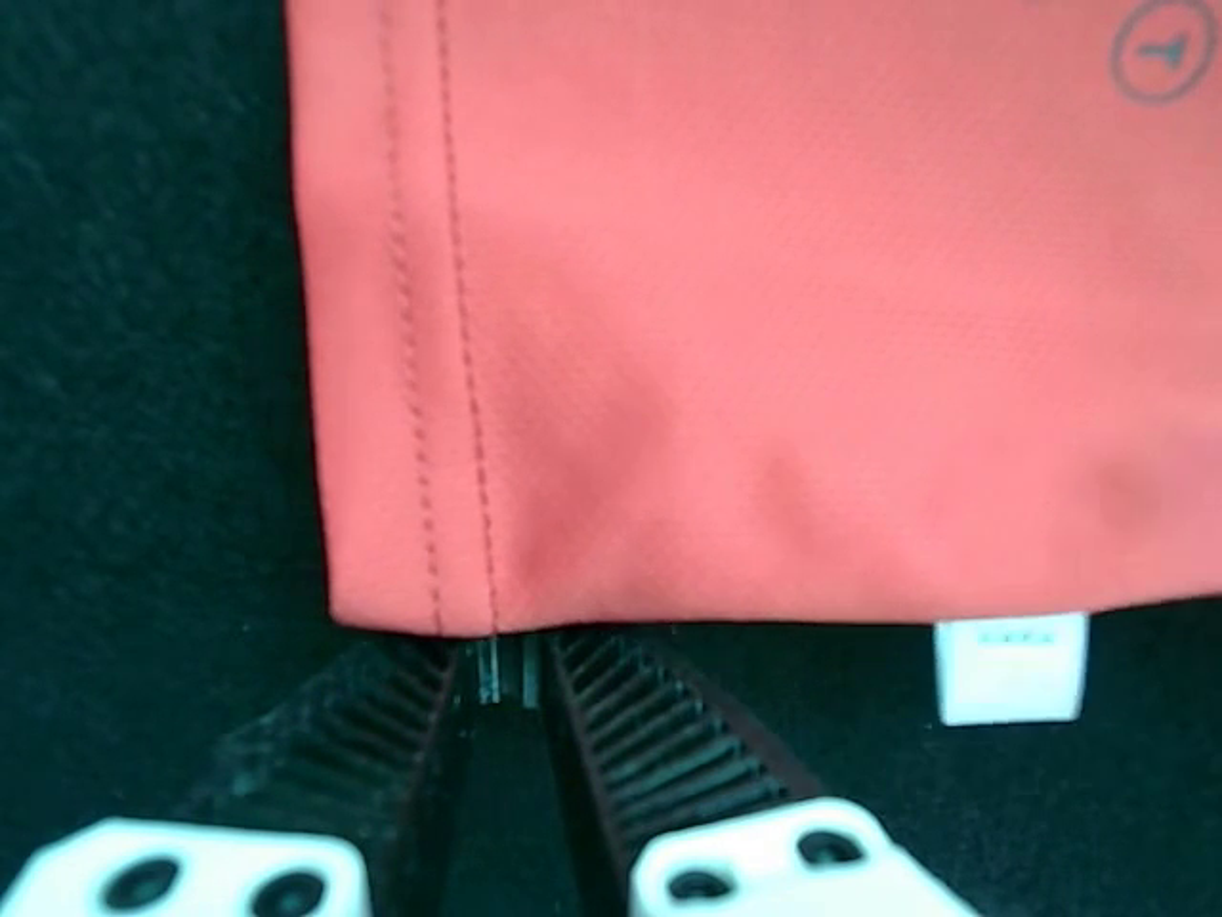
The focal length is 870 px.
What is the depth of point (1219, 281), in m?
0.12
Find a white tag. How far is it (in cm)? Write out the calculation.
Pixel: (1012, 669)
Endpoints: (937, 673), (1085, 667)
Size in the image = √((1085 − 937)² + (673 − 667)²) = 148 px
Real size ≈ 2.1 cm
Distance = focal length × real size / size in the image = 870 × 2.1 / 148 = 12.3 cm
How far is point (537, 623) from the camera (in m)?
0.11
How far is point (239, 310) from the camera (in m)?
0.11
